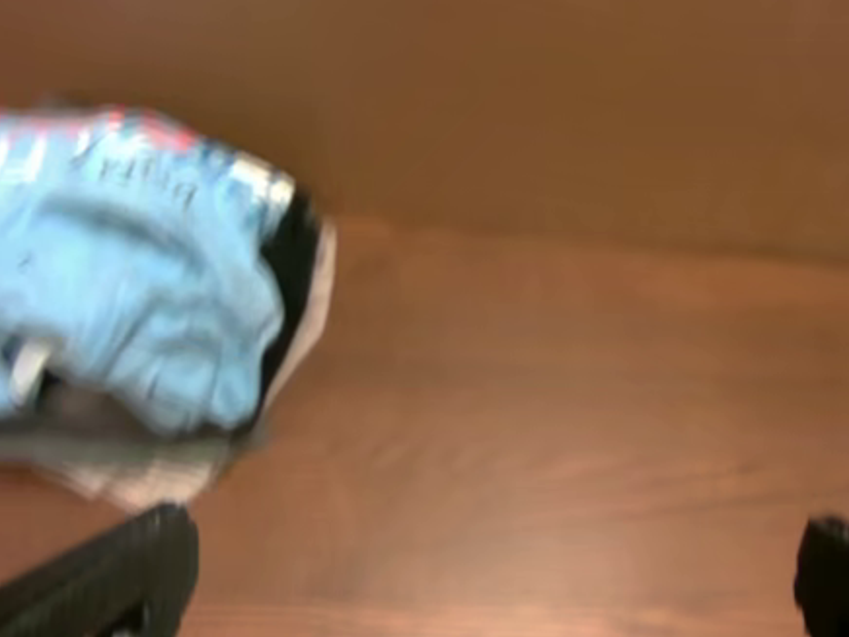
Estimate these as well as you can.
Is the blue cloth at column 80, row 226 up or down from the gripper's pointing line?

Down.

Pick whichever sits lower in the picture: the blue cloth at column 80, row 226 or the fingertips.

The fingertips.

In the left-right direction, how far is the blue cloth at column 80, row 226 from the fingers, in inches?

Left by 10 in.

